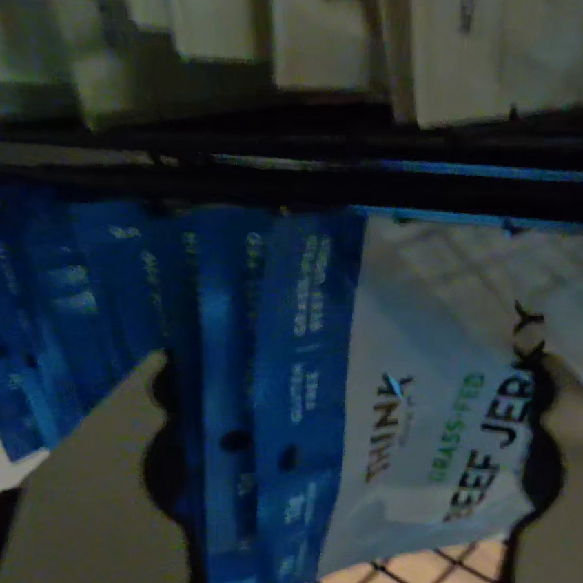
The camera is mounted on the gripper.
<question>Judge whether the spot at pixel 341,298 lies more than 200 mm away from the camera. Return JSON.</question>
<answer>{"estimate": false}</answer>
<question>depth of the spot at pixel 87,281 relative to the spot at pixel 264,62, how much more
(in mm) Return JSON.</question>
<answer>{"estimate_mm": 37}</answer>
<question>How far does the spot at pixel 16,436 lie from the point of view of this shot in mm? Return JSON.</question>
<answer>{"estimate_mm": 295}</answer>
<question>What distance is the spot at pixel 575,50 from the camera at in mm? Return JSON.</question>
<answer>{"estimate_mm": 116}</answer>
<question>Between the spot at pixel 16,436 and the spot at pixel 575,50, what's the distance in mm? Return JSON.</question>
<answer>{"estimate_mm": 294}</answer>
